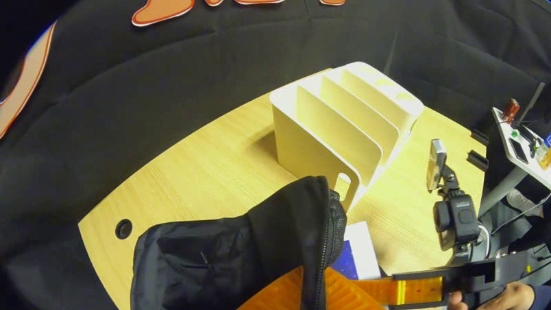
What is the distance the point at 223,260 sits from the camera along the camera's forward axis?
306 millimetres

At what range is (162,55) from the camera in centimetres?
37.9

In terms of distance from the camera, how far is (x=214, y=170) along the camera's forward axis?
524 millimetres

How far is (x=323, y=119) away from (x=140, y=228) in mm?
493

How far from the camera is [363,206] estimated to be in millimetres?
425

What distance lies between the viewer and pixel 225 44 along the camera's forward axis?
47.2cm

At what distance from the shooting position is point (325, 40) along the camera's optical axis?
670 millimetres

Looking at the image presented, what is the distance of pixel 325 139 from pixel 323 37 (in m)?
0.47

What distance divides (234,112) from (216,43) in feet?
0.93

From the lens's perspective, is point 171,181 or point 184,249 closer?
point 184,249

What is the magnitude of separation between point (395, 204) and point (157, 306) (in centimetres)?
52.8

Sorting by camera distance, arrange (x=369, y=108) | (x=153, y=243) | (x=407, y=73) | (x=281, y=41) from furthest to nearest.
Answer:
1. (x=407, y=73)
2. (x=281, y=41)
3. (x=369, y=108)
4. (x=153, y=243)

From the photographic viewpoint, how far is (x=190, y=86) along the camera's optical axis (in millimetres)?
500

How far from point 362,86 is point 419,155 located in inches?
10.87

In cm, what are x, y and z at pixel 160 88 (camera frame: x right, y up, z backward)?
(-26.9, 18.1, -43.6)

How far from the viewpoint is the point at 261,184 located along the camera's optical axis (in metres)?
0.49

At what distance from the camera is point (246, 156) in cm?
55.2

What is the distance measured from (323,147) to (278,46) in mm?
437

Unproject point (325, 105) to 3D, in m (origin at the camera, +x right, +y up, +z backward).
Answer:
(0.095, 0.111, -0.414)

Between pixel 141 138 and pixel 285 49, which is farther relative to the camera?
pixel 285 49

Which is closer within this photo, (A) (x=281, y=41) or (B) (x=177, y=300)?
(B) (x=177, y=300)

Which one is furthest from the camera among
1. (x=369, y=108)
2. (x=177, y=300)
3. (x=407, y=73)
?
(x=407, y=73)

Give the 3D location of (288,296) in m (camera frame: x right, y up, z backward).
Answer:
(0.003, -0.081, -0.090)
